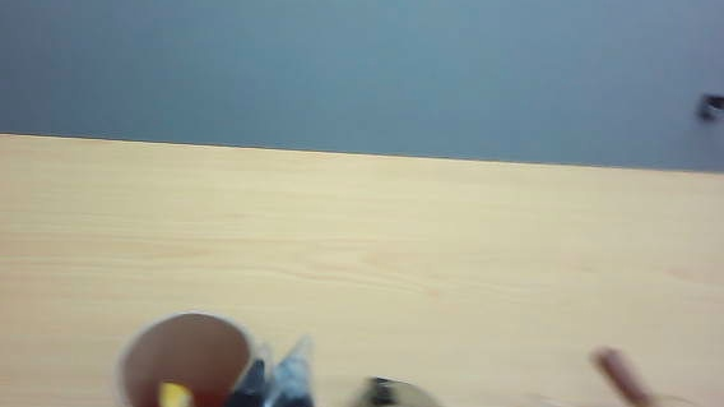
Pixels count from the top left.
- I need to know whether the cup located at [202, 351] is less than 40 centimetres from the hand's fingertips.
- Yes
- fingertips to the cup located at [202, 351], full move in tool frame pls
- Left by 6.6 centimetres / down by 18.8 centimetres / forward by 17.6 centimetres
